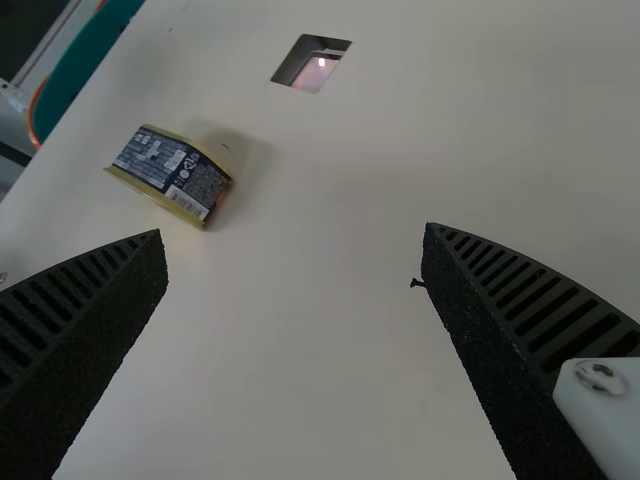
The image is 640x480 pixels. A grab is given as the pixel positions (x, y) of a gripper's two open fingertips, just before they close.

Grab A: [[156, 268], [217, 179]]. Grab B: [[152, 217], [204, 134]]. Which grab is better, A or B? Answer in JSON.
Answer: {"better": "B", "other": "slips"}

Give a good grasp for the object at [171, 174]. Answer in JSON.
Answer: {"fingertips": [[150, 212], [199, 136]]}

